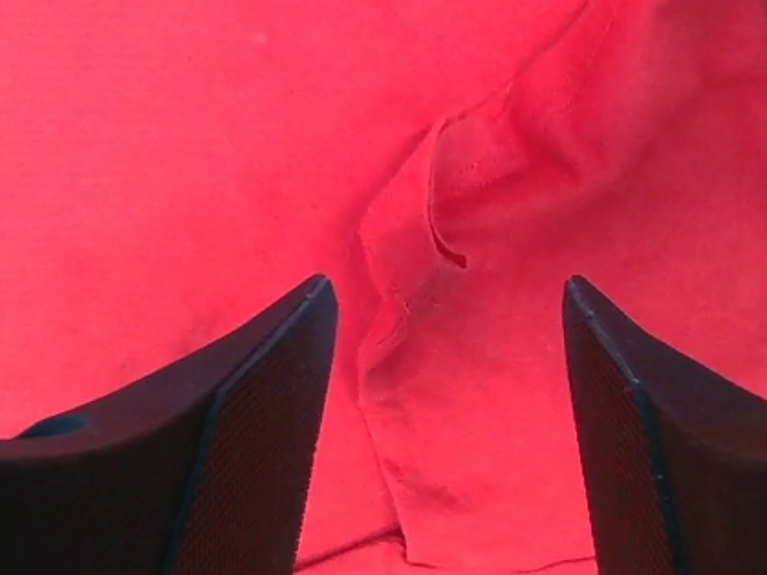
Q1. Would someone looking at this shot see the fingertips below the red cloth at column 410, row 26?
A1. yes

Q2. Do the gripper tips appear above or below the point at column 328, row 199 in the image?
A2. below

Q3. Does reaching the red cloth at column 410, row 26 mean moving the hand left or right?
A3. left

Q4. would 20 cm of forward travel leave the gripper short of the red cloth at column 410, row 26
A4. no

